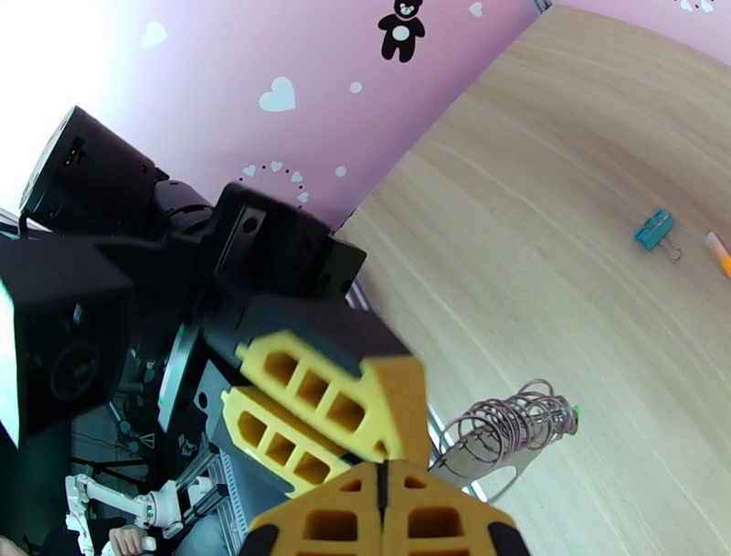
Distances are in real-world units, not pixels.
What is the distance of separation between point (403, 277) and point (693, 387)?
0.440 meters

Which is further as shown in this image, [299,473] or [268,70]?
[268,70]

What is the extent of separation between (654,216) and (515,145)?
0.251 m

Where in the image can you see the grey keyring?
[508,425]

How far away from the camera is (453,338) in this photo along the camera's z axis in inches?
19.45

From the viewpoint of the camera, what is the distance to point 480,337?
467mm

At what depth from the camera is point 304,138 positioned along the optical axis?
26.82 inches

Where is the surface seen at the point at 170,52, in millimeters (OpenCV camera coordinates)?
(-352, -400, 475)

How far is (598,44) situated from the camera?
1.536ft

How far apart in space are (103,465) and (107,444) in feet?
1.015

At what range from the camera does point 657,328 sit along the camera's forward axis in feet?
1.044

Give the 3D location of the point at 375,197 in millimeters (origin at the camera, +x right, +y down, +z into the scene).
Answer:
(-5, -171, 709)

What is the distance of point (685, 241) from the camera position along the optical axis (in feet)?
1.041

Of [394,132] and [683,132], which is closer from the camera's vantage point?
[683,132]

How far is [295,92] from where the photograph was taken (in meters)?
0.618

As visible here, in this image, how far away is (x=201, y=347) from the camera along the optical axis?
0.383 feet

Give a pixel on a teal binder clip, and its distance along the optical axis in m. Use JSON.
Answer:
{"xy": [653, 228], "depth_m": 0.339}

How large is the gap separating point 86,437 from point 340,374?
3.825 m

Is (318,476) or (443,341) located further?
(443,341)

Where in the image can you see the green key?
(570, 411)
